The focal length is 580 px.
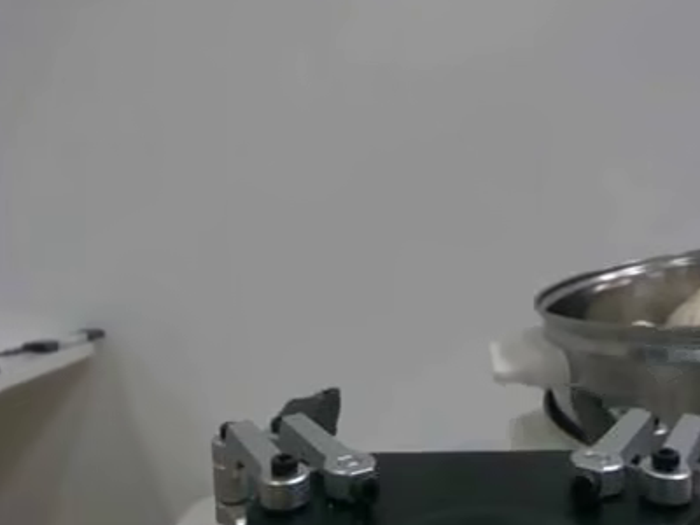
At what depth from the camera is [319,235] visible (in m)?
0.697

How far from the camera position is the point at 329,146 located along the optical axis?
27.03 inches

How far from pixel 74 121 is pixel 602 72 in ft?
2.055

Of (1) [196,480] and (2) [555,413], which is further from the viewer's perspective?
(1) [196,480]

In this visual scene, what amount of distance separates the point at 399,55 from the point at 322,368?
1.251 ft

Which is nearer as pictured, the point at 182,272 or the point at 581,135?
the point at 581,135

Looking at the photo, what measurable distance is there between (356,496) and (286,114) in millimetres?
592

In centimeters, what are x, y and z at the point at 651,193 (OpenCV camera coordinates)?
(35.3, -8.1, 63.2)

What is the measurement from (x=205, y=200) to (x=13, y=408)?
1.164 ft

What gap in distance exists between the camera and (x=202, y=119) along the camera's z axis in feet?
2.320

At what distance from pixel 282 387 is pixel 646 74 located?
56.8 centimetres

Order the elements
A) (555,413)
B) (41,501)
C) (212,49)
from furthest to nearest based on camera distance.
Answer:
1. (41,501)
2. (212,49)
3. (555,413)

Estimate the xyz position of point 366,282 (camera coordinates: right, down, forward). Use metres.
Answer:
(0.022, 0.024, 0.692)

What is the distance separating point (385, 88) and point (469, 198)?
161 mm

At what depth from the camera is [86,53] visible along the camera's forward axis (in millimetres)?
721

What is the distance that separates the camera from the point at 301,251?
70.1 centimetres

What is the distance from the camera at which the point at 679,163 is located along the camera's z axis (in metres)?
0.624

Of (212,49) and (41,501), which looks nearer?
(212,49)

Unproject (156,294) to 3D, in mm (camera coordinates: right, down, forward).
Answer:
(-231, 39, 732)

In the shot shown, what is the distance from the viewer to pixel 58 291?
0.749m

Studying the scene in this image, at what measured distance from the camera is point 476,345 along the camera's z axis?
2.226 ft

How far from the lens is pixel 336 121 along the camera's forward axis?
26.88 inches

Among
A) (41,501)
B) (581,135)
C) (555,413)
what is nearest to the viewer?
(555,413)
